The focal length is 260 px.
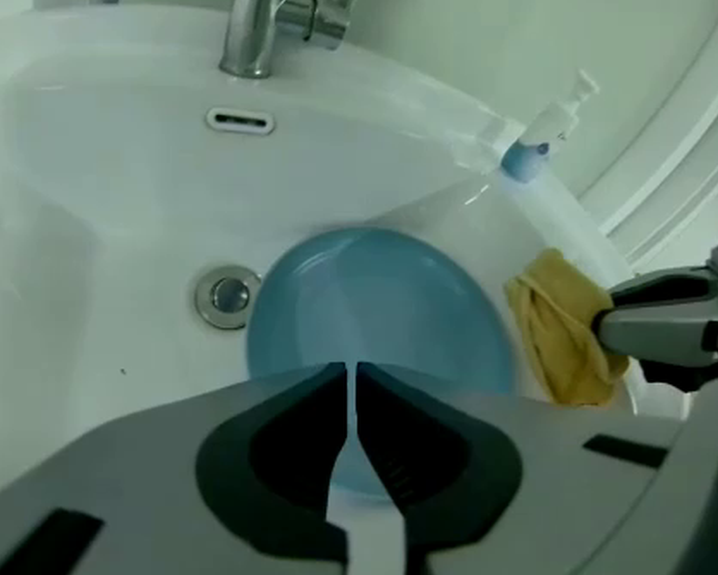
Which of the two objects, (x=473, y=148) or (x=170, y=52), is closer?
(x=170, y=52)

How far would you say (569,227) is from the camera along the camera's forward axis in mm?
322

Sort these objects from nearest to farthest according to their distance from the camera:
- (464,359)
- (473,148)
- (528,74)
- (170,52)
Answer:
(170,52), (464,359), (473,148), (528,74)

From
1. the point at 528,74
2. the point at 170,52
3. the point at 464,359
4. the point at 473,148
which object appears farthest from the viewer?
the point at 528,74

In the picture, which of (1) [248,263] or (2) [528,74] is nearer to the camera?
(1) [248,263]

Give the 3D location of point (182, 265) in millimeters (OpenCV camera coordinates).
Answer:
(-163, -15, 213)

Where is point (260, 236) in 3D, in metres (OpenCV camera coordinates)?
(-0.101, -0.050, 0.250)

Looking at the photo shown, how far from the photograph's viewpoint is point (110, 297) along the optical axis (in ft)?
0.566

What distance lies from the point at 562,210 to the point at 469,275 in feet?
0.712

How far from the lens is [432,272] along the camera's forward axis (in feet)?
0.963

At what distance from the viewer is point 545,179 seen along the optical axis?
0.357 metres

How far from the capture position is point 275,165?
206mm

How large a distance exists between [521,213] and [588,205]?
3.171 feet

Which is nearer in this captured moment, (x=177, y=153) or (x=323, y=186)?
(x=177, y=153)

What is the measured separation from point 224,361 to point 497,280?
29.4 cm

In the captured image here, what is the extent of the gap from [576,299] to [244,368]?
0.250 metres

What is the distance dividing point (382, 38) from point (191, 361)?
19.44 inches

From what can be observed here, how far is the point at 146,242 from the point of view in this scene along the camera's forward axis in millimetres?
202

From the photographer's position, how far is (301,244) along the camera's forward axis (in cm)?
23.7

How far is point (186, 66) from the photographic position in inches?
5.54

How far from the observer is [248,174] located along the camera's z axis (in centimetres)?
20.4

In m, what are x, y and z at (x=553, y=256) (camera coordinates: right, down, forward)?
(0.138, -0.017, 0.160)

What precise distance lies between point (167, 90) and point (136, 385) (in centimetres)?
22.6
